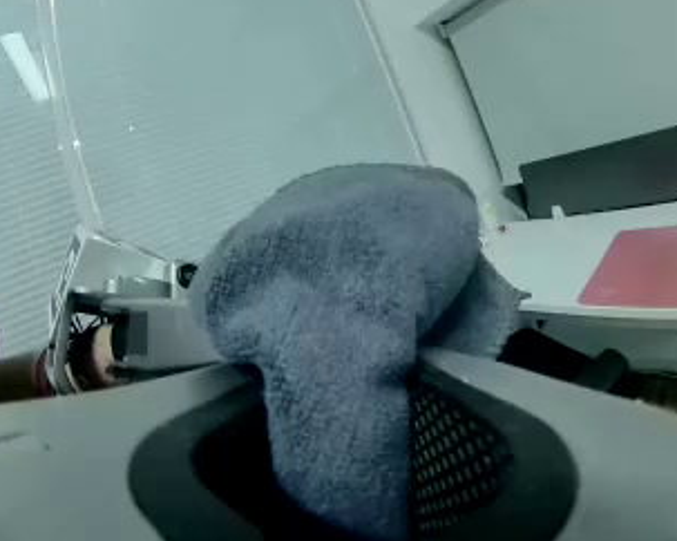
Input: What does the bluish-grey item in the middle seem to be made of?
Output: It seems to be made of soft, fuzzy terry fabric, like a towel.
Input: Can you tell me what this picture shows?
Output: A bluish-grey cloth is bunched up in front of the camera above a dark-rimmed opening, with blinds, a white surface with a reddish-pink flat item, and some equipment behind it.
Input: Who is nearer to the camera, pixel 503,19 or the cloth at 329,271?
Output: The cloth at 329,271, it seems.
Input: Between pixel 445,233 and the cloth at 329,271, what's the distance? Measure in cm.
Output: Around 3.7 cm.
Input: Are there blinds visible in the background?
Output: Yes, there are horizontal blinds in the background.
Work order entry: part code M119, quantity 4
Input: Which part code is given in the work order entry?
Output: M119
